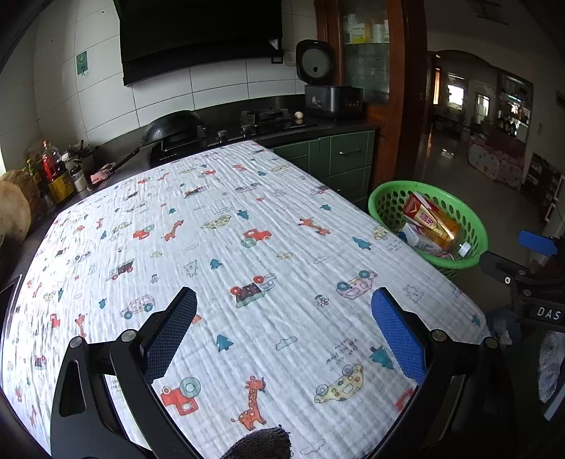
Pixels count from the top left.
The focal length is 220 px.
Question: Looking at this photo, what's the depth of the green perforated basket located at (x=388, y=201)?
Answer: Roughly 0.464 m

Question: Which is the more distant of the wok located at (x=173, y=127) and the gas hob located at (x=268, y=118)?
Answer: The gas hob

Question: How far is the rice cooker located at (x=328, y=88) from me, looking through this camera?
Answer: Roughly 0.930 m

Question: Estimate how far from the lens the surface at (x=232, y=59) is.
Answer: Roughly 0.900 m

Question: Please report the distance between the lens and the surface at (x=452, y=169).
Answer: Roughly 2.417 m

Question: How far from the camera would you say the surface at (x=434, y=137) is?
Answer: Roughly 3.783 m

